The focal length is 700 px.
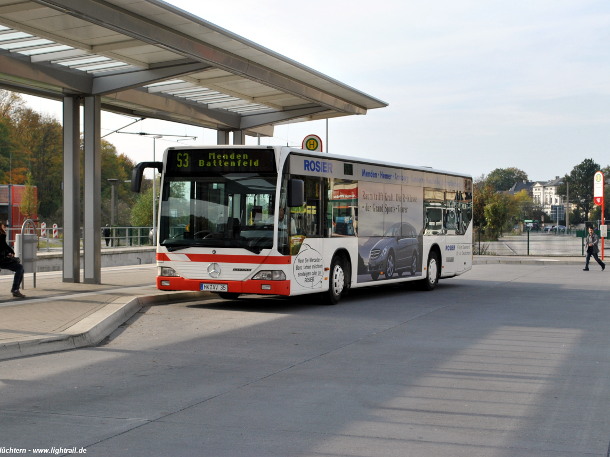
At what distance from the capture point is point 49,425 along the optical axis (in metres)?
5.24

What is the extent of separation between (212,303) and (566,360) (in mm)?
7589

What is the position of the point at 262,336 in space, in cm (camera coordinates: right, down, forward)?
(-60, 153, 987)

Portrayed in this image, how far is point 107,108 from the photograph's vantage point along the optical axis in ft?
57.0

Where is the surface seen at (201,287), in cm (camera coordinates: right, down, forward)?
(-188, 107, 1272)

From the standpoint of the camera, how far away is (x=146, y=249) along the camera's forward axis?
31634mm

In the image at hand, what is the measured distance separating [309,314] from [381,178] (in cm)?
445

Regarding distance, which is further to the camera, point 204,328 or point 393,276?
point 393,276

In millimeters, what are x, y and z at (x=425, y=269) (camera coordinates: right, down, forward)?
(3022, 1038, 17458)

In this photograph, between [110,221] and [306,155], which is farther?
[110,221]

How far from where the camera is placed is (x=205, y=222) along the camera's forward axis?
12.8 metres

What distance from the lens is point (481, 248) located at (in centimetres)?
3819

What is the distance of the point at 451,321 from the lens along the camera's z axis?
38.6 feet

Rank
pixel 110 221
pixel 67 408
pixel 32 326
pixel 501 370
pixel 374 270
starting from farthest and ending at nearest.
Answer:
pixel 110 221
pixel 374 270
pixel 32 326
pixel 501 370
pixel 67 408

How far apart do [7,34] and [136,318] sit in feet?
18.0

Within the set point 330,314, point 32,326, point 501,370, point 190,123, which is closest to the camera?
point 501,370

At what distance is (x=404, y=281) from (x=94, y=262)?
7.11 m

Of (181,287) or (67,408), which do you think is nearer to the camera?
(67,408)

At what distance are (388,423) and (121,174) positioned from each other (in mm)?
76397

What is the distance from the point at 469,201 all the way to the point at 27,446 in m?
17.0

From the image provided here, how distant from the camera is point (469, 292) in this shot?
1725 centimetres

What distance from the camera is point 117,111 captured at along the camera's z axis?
17.5 m

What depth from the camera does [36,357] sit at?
809 cm
